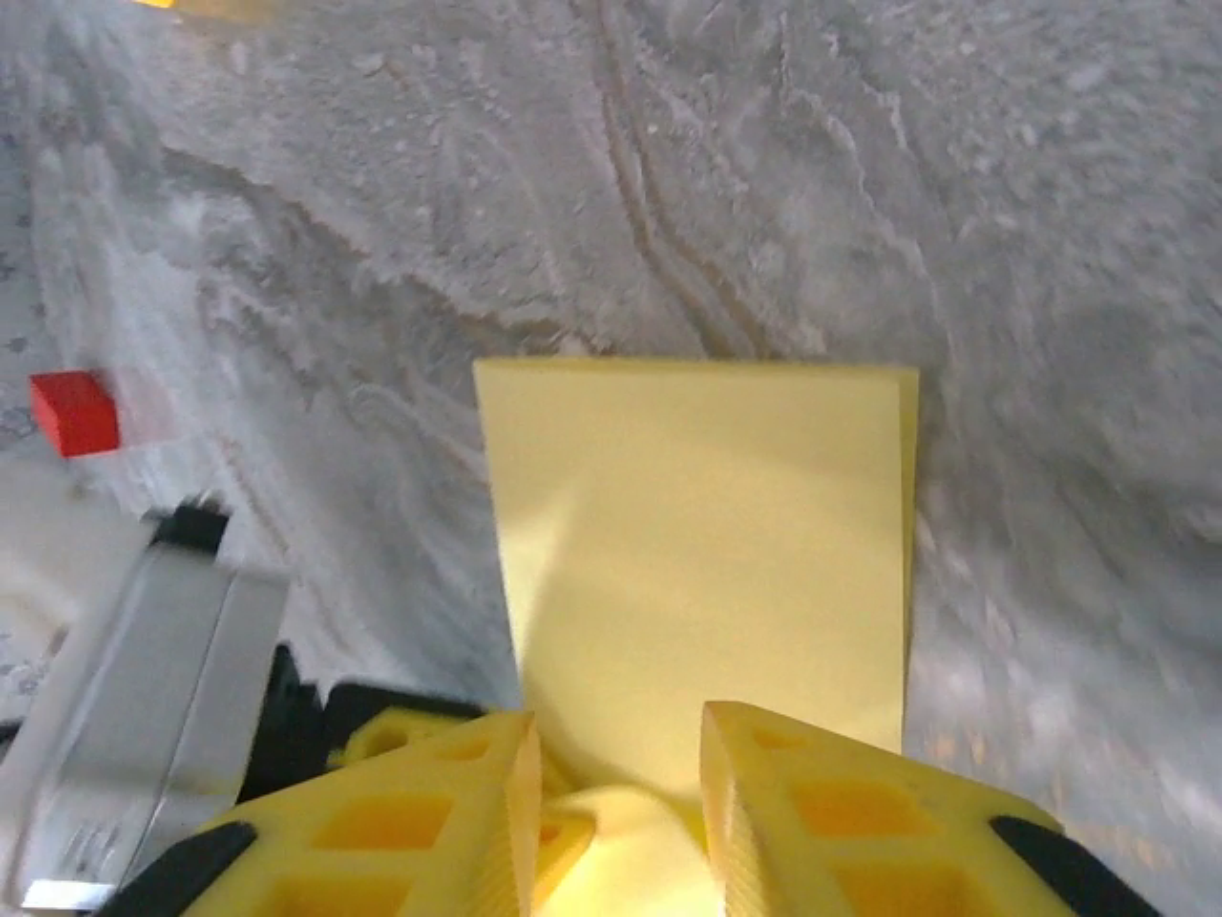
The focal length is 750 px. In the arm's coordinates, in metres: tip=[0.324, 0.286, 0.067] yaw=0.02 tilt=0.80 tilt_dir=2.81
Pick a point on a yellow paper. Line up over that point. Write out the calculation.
Yellow paper: pixel (701, 516)
Going straight down, the gripper lands at: (822, 621)
Gap right in the image ≈ -0.024 m
Gap up in the image ≈ 0.015 m
Image right, in the arm's axes = (cos(yaw), sin(yaw)) = (cos(0.02), sin(0.02)) = (1.000, 0.020)
Image up, in the arm's axes = (-sin(yaw), cos(yaw)) = (-0.020, 1.000)
Move = gap right × image right + gap up × image up = -0.024 × (1.000, 0.020) + 0.015 × (-0.020, 1.000) = (-0.024, 0.015) m
Goal = tip + move = (0.324, 0.286) + (-0.024, 0.015) = (0.300, 0.301) m
Length of the move = √((-0.024)² + 0.015²) = 0.028 m
Already lined up (within 0.02 m)? 0.028 ≥ 0.02, so no
